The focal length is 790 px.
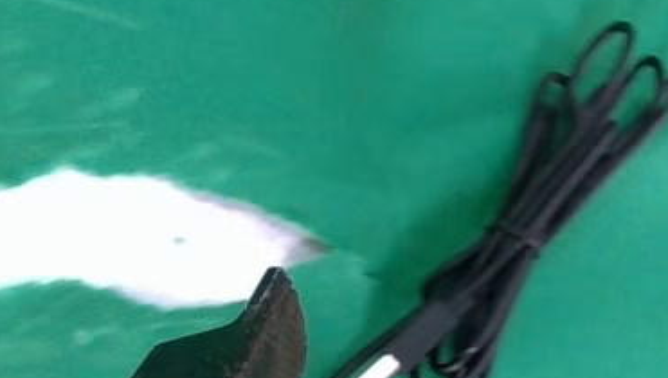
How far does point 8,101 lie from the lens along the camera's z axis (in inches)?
9.60

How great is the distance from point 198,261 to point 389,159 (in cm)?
6.7

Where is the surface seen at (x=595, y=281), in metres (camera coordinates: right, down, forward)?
(0.091, 0.032, 0.263)

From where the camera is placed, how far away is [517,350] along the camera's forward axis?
25.3 cm

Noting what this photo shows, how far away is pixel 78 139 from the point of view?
24.4cm

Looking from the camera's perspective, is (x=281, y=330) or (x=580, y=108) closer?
(x=281, y=330)

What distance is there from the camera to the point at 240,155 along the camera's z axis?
251 mm

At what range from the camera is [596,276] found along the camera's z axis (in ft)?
0.867

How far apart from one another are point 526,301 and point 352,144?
0.078 metres

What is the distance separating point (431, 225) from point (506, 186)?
0.031 meters

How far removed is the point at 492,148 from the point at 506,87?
2.4 cm

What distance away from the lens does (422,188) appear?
0.260 metres

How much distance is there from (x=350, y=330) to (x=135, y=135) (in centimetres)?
8.5

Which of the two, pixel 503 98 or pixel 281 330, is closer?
pixel 281 330

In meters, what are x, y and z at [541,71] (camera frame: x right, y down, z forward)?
(0.075, -0.043, 0.278)

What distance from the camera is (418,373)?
0.241 meters

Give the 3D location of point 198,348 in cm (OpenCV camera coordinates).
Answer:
(-2.0, 2.4, 12.5)

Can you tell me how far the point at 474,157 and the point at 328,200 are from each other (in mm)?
52

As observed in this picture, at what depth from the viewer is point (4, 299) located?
23.0 cm

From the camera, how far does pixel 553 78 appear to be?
0.896ft
